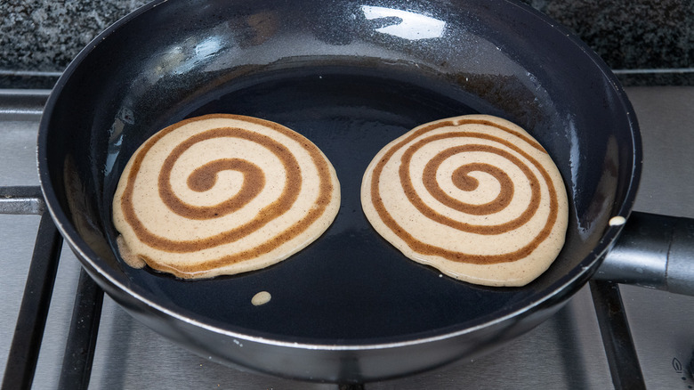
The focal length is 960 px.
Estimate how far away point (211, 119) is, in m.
0.475
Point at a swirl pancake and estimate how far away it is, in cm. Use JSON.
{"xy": [223, 196], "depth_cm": 44.1}
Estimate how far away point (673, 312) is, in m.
0.428
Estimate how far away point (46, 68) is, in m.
0.540
